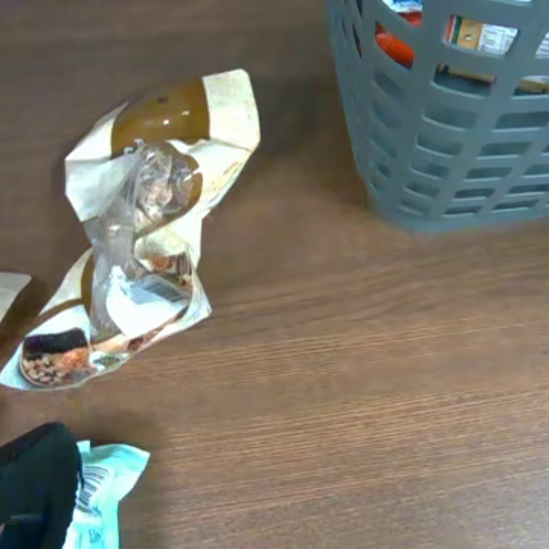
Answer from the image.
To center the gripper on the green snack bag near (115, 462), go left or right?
Left.
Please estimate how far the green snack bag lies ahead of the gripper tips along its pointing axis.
Around 4.7 inches.
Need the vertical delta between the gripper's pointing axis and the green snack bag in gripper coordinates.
Down: 5.1 inches.
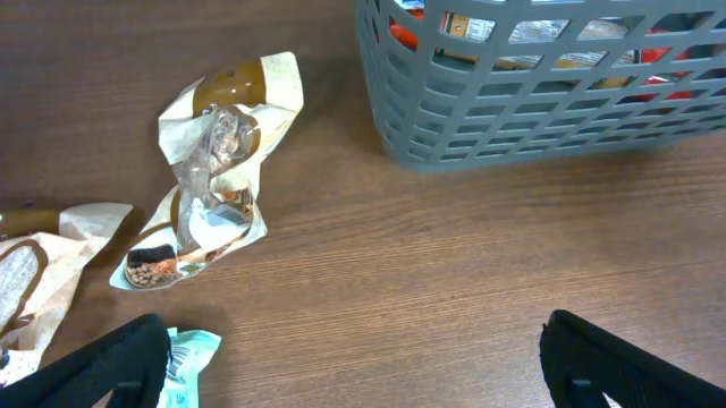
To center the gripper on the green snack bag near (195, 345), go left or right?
Left.
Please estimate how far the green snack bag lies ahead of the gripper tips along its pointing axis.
Around 4.6 inches.
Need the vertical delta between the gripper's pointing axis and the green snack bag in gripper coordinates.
Down: 5.1 inches.
